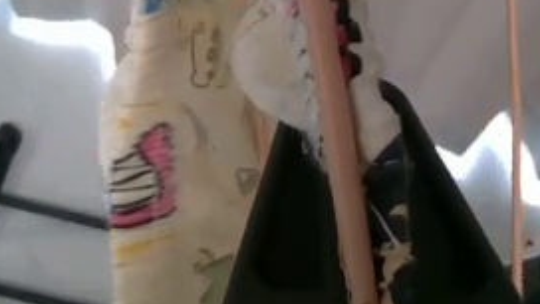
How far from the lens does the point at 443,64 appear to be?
1006 millimetres

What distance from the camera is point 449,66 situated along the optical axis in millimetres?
1002

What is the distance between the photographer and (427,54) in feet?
3.223

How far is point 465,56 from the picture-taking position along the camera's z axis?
0.963m

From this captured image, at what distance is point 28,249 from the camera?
1.112 meters

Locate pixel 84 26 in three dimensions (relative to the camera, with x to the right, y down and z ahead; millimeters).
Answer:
(-350, -239, 1215)

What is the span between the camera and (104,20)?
1.176 metres

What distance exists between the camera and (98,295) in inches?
43.44

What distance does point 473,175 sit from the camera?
47.83 inches

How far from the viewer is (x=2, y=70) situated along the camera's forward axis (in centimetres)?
118.4
